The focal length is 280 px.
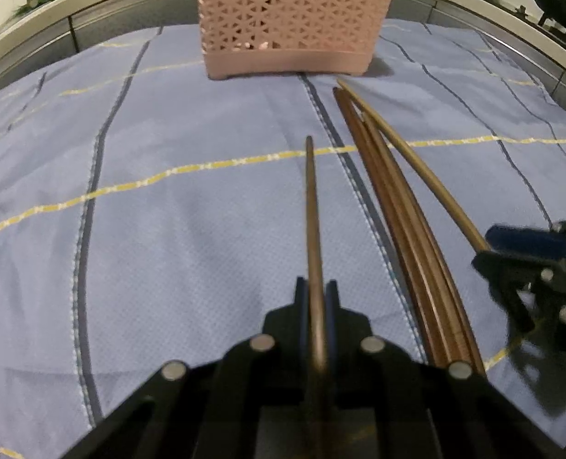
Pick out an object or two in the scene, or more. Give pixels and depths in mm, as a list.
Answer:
- blue striped cloth (171, 210): 142 mm
- pink slotted basket (295, 26): 184 mm
- lighter chopstick (424, 170): 169 mm

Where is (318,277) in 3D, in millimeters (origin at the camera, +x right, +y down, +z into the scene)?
(15, 21, 120)

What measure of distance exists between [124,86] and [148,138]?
0.319 feet

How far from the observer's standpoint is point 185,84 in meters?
0.210

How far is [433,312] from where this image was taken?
120 millimetres

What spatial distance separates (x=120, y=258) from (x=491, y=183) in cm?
25.1

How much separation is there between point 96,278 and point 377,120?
208mm

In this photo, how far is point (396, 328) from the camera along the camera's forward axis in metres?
0.119

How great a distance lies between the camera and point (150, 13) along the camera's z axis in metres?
0.430

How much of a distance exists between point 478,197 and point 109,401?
0.813 feet

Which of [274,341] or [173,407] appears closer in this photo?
[173,407]

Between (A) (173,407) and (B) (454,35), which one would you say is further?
(B) (454,35)

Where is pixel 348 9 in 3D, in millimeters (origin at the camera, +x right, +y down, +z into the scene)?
(48, -179, 174)

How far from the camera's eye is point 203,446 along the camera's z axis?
44 mm

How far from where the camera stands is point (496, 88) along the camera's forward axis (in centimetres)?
27.1

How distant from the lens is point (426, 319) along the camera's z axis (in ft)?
0.394

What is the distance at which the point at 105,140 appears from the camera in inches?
6.58

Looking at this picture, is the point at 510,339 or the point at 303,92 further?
the point at 303,92
